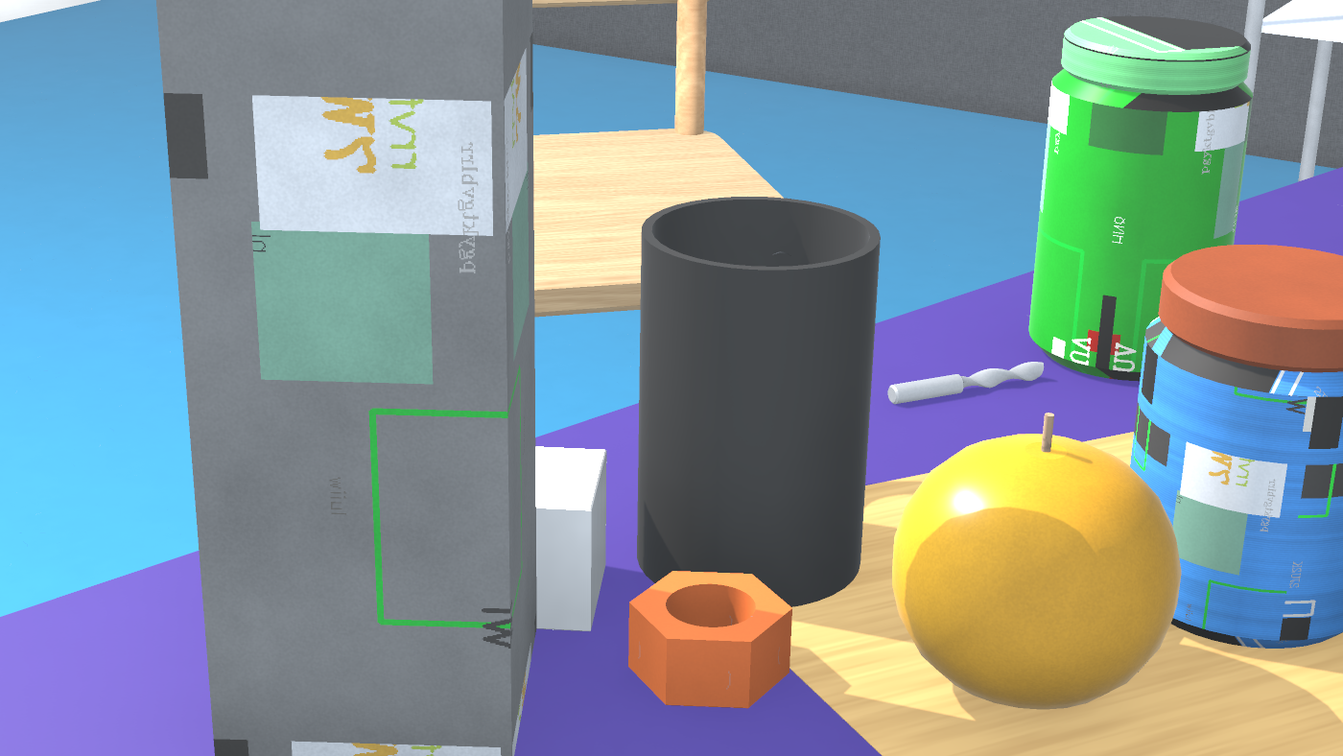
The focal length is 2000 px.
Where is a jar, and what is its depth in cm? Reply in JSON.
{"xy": [1133, 178], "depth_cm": 72.2}
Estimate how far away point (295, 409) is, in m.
0.47
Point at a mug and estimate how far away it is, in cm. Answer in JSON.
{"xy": [756, 391], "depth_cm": 55.8}
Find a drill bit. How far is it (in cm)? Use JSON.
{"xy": [961, 382], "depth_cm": 73.7}
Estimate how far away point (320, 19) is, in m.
0.43
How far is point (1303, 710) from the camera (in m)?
0.54
